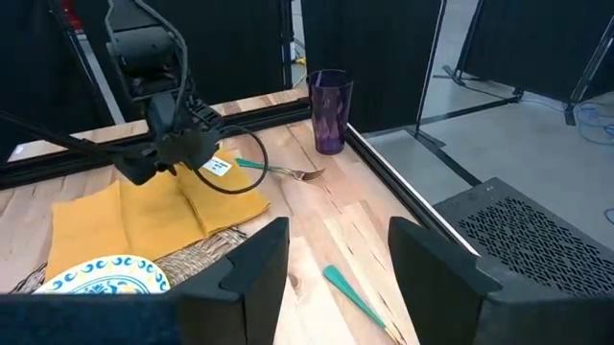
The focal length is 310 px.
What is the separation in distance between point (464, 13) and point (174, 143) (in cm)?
334.4

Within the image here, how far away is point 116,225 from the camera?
1.705 feet

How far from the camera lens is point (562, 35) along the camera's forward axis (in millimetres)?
2026

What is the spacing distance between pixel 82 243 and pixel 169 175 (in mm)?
187

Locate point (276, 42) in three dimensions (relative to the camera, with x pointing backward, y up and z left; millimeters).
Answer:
(-1462, 622, 140)

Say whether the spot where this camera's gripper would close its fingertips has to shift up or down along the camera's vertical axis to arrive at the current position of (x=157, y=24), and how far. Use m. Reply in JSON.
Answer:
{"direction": "up", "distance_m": 0.201}

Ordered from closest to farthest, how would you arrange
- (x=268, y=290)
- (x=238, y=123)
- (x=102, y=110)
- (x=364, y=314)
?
(x=268, y=290), (x=364, y=314), (x=238, y=123), (x=102, y=110)

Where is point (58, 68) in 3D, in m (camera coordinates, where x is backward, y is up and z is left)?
(-1.127, 0.389, 0.908)

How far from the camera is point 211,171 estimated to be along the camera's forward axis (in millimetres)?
628

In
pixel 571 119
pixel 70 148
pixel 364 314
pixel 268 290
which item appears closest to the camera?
pixel 268 290

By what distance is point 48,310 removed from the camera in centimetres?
3.5

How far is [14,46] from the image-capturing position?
0.989m

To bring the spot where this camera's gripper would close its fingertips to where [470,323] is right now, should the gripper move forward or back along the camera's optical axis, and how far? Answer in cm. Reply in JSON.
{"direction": "back", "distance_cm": 4.8}

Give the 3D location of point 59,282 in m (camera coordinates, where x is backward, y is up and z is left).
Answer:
(-0.420, -0.146, 0.337)

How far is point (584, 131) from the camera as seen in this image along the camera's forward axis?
1968 millimetres

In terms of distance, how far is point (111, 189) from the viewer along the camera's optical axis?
1.943ft

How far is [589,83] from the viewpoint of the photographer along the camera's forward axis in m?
2.049

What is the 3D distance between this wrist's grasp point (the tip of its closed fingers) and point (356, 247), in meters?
0.382

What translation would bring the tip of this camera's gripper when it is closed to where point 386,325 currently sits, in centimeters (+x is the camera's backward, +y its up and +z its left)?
(-27.2, -16.7, -8.7)

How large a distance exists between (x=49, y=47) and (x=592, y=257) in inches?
65.46

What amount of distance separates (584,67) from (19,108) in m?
2.936

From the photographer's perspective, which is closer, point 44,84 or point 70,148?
point 70,148

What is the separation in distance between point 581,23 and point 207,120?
8.179 feet

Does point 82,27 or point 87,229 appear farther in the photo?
point 82,27

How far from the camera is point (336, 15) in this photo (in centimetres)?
146.2

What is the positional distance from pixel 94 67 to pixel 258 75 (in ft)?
2.230

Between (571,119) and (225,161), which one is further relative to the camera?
(571,119)
